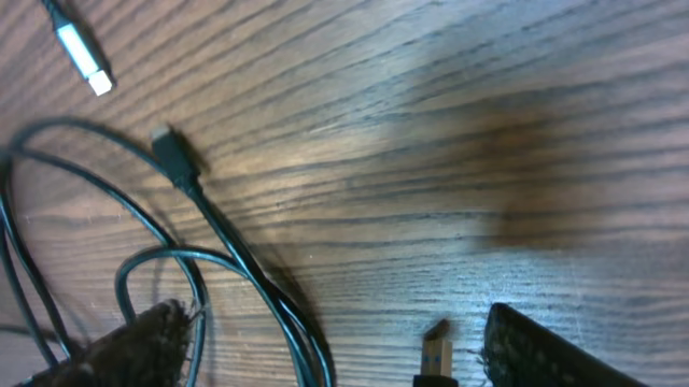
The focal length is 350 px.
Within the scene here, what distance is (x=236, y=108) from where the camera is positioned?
0.14 m

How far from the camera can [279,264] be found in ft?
0.49

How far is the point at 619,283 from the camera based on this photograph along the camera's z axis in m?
0.10

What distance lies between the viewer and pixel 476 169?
0.11m

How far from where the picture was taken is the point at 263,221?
0.15 m

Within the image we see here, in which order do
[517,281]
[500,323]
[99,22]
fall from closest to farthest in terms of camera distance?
[500,323] → [517,281] → [99,22]

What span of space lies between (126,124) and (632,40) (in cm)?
18.8

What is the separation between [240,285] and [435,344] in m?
0.09

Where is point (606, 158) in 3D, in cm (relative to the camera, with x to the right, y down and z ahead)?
(7.5, -0.9, 9.8)

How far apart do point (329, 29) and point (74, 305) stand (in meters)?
0.23

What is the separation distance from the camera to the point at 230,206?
150mm

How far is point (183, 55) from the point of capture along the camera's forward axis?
13.9 cm

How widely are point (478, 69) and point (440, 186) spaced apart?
38 millimetres

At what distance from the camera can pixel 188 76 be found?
5.52 inches

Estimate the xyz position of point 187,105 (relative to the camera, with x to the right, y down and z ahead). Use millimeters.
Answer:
(-64, -36, 144)

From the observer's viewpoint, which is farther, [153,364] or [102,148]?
[102,148]

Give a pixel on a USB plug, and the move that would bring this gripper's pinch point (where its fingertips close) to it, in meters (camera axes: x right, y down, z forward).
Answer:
[433,353], offset (0.034, 0.024, 0.032)

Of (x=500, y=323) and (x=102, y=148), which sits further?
(x=102, y=148)
